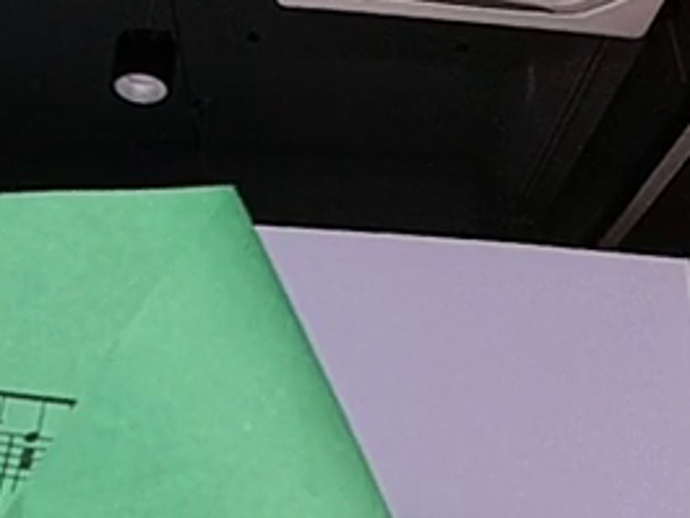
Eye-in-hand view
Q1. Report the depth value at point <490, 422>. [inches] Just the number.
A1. 23.1

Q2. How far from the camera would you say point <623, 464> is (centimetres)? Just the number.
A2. 58.9

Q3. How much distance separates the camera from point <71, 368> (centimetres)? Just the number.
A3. 12.8

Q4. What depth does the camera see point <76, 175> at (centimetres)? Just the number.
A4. 371.2

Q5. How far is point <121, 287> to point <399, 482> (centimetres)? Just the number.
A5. 45.6

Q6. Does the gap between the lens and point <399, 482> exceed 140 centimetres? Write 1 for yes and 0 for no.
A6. 0

